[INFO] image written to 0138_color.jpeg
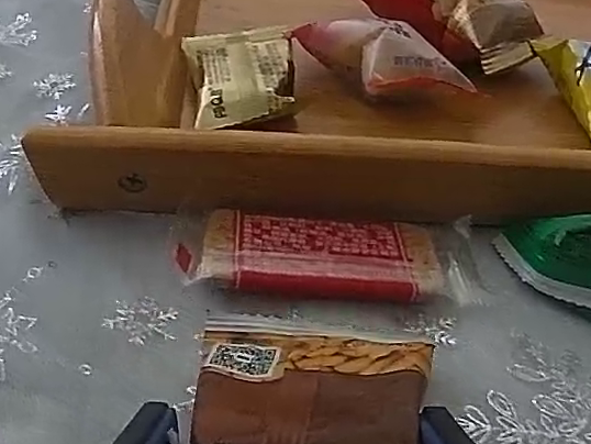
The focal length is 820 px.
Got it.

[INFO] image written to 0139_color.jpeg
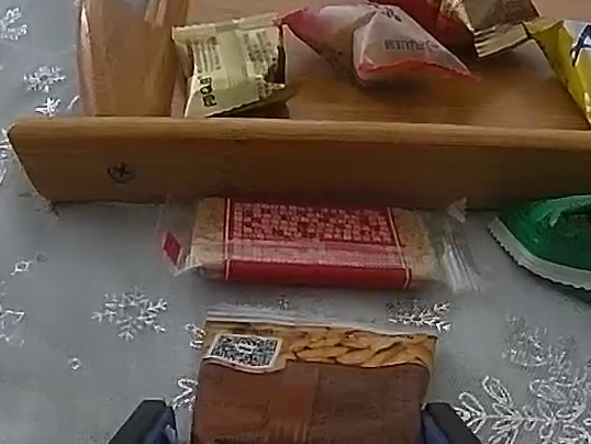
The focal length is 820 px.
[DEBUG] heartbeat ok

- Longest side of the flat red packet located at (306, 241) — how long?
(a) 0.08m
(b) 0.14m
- a
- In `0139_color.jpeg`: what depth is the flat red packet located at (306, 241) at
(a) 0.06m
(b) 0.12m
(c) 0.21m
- c
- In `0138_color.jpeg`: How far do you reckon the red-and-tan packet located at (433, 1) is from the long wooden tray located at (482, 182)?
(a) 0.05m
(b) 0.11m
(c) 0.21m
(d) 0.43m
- b
